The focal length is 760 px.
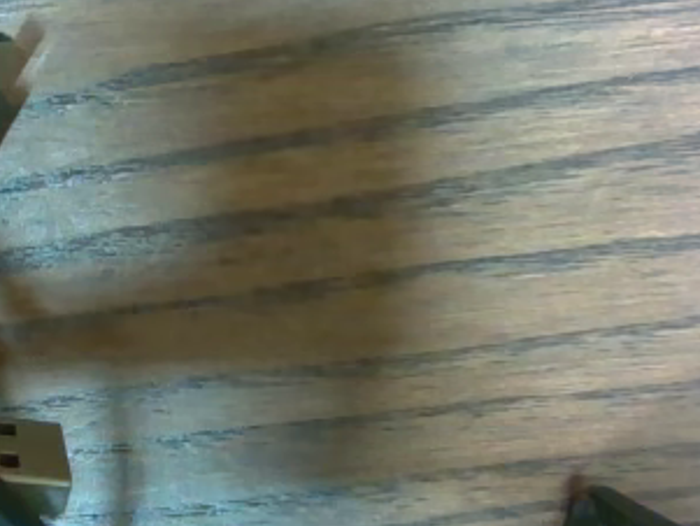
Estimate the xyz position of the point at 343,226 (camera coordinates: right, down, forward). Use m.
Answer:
(-0.001, -0.004, 0.091)

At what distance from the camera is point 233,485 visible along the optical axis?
9.7 centimetres

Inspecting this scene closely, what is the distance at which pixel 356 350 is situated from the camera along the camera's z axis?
9.5 cm

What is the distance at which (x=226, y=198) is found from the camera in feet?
0.287

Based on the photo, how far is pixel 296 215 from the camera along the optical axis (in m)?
0.089

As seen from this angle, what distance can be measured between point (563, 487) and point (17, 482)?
0.224 ft

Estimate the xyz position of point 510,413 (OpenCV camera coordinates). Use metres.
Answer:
(0.019, 0.019, 0.100)

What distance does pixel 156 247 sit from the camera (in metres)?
0.087

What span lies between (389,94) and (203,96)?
0.021m

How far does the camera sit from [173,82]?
8.3cm

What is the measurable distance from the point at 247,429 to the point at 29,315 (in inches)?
1.21

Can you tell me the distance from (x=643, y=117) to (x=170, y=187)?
0.179 ft

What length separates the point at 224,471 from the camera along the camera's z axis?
9.6 cm

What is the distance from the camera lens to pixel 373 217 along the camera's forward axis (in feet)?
0.299

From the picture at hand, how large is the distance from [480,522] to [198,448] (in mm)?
38

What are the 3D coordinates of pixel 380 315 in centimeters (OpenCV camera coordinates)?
(0.3, 0.6, 9.4)

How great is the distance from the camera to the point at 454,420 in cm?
10.0

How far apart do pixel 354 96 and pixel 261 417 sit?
0.041 metres
